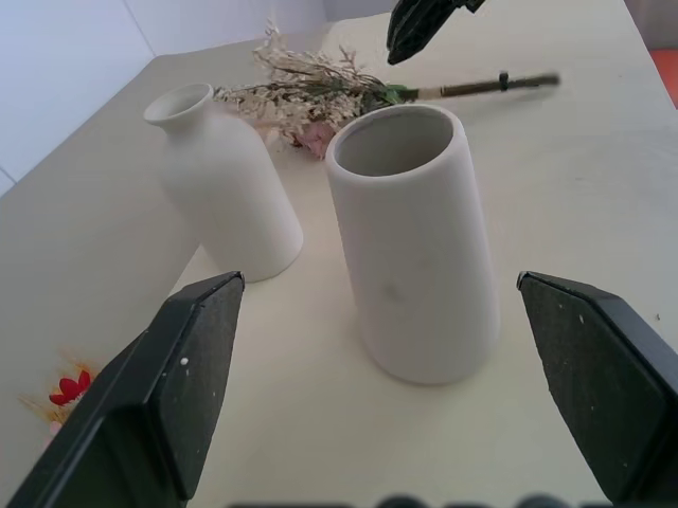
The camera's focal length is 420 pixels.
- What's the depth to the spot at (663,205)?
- That's 283 millimetres.
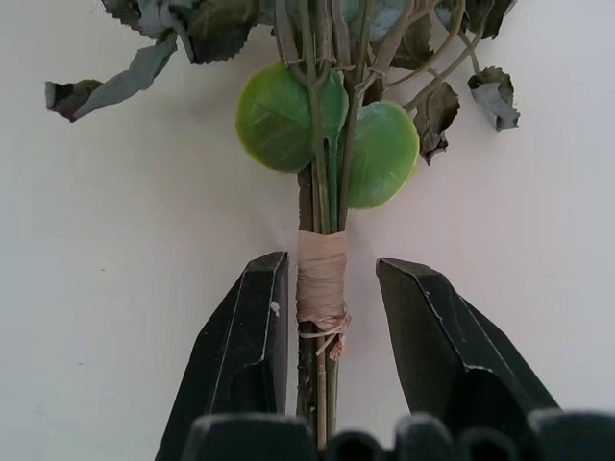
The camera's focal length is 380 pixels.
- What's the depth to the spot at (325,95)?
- That's 88 millimetres.
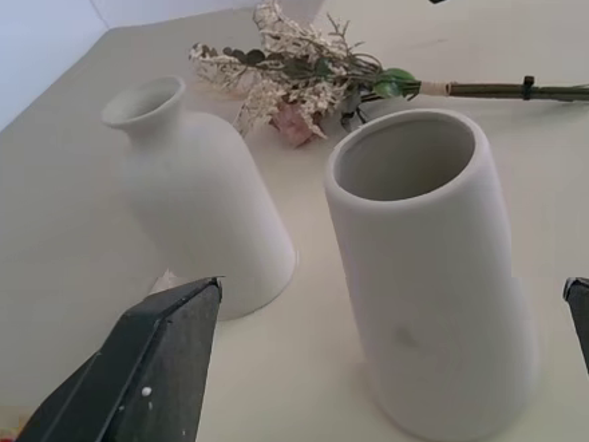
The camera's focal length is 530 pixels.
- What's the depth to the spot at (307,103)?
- That's 445 millimetres.
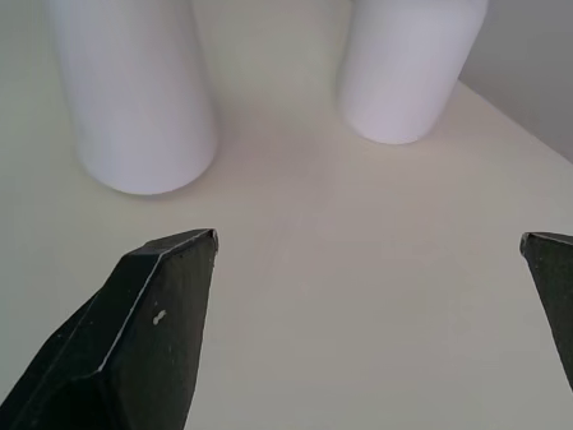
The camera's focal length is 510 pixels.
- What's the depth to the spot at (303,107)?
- That's 370 millimetres.
